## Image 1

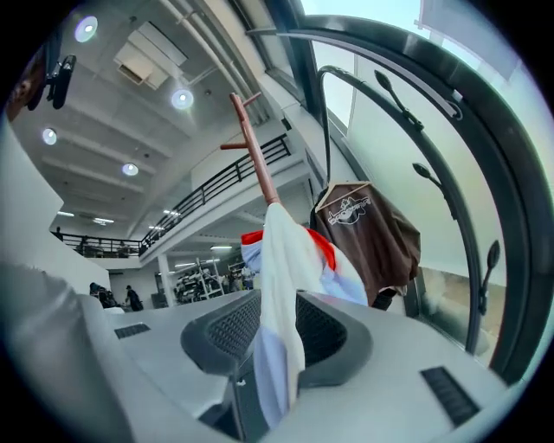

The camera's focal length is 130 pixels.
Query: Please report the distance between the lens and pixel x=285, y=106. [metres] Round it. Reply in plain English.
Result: Pixel x=285, y=106 sits about 1.4 m away.
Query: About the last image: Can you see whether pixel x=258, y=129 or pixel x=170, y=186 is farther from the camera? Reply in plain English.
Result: Pixel x=170, y=186 sits farther back.
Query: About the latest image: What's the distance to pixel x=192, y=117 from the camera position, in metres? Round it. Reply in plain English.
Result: The depth is 3.1 m.
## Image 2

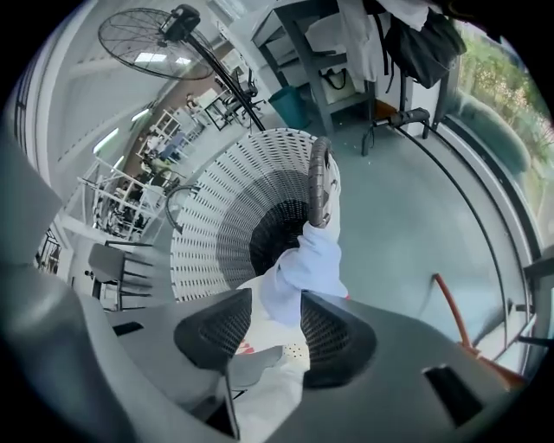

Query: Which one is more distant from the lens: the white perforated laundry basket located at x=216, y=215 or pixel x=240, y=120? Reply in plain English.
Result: Pixel x=240, y=120, it's more distant.
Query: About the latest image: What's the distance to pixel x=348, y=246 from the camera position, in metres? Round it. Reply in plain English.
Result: I'd estimate 0.5 m.
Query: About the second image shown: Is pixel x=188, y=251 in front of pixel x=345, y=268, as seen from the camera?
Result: yes
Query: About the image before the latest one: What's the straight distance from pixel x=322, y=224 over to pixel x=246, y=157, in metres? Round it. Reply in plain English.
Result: Roughly 3.0 m in a straight line.
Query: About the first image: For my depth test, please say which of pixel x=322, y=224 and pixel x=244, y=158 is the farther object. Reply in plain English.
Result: Pixel x=244, y=158 is deeper.
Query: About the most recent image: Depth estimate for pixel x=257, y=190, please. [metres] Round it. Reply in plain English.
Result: Its depth is about 0.5 m.
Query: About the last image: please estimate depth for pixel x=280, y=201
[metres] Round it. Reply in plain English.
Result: Its depth is about 0.5 m.
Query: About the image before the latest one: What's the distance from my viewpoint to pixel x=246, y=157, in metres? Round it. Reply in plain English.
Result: 3.0 m or so.
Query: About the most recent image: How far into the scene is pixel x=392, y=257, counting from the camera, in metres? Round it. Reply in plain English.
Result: It's roughly 0.4 m from the lens.
